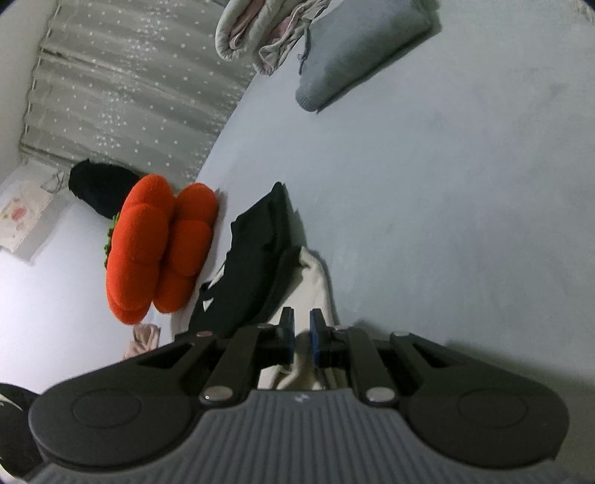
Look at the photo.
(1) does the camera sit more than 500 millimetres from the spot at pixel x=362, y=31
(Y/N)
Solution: N
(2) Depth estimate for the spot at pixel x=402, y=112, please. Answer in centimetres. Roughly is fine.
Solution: 20 centimetres
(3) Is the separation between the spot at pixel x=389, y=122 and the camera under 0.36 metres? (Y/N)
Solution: Y
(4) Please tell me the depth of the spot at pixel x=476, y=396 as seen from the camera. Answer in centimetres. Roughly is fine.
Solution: 5 centimetres
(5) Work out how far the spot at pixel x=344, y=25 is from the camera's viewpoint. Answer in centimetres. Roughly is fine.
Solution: 24 centimetres
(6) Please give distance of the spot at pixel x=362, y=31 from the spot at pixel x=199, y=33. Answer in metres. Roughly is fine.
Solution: 2.20 metres
